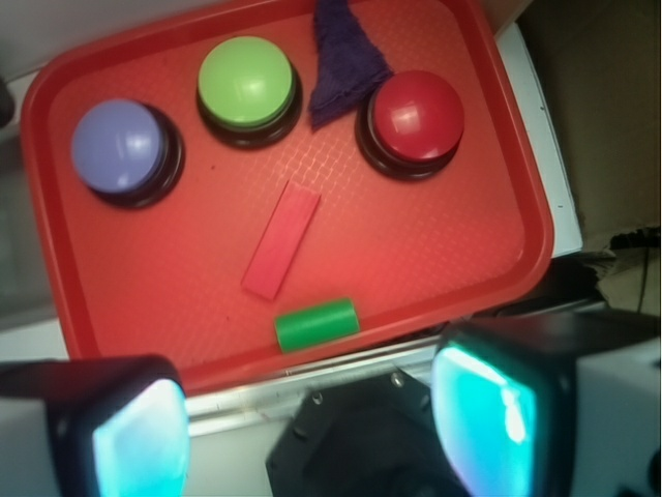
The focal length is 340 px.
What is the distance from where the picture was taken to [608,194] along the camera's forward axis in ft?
0.870

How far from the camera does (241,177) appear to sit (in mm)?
273

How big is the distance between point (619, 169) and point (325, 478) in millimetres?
318

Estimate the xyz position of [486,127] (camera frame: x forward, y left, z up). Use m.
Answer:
(0.289, -0.150, 0.109)

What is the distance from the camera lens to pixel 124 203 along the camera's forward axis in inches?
10.22

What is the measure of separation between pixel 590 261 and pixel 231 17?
380 mm

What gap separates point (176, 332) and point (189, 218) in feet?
0.295

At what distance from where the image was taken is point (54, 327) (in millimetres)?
263

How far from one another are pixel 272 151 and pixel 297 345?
15.4cm

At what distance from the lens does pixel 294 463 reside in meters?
0.231

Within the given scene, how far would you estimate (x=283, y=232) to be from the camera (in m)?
0.264

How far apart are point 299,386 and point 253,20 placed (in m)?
0.300

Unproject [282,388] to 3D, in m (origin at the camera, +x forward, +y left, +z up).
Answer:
(0.251, 0.023, -0.100)

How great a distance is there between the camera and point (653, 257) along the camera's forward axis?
278 millimetres

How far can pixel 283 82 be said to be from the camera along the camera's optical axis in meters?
0.248

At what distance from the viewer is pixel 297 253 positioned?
272 millimetres

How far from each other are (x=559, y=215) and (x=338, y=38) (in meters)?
0.247

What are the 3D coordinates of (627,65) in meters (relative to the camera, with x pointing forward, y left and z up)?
(0.221, -0.233, 0.140)
